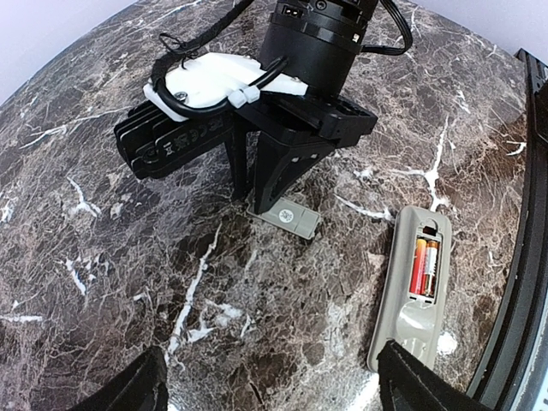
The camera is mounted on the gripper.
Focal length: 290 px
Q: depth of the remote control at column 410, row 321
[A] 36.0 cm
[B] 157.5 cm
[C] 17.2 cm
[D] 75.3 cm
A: C
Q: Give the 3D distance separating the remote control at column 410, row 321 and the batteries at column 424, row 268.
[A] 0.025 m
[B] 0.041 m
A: B
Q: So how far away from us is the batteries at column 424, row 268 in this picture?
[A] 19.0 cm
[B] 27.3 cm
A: A
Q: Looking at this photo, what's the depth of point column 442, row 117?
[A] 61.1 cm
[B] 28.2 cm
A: B
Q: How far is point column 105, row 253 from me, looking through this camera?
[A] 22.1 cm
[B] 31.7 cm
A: A
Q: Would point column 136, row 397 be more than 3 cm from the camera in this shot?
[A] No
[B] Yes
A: B
